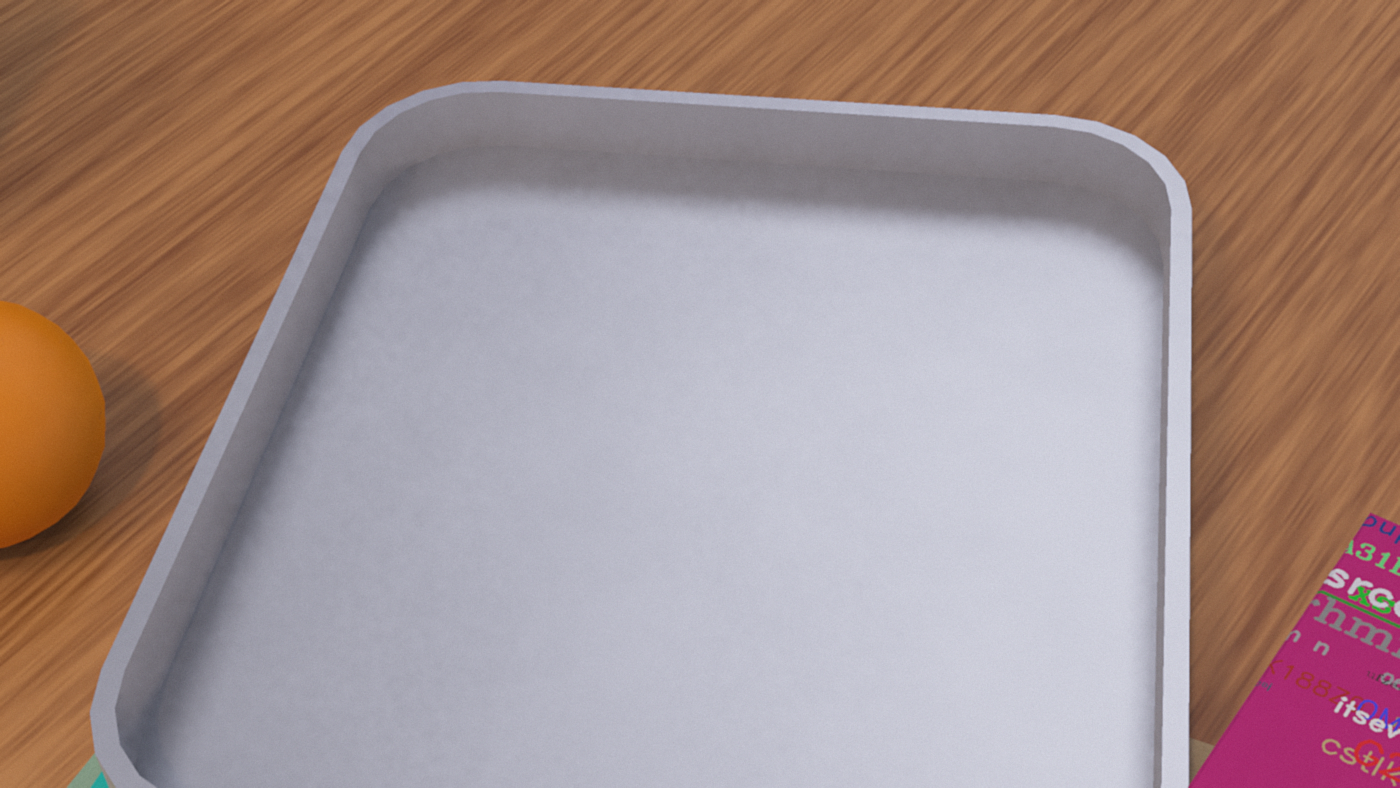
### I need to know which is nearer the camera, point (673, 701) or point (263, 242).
point (673, 701)

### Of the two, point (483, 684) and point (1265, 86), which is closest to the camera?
point (483, 684)

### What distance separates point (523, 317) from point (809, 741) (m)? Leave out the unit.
0.154

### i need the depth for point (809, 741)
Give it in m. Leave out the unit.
0.450

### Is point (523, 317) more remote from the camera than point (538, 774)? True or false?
true

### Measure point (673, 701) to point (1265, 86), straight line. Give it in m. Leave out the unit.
0.277

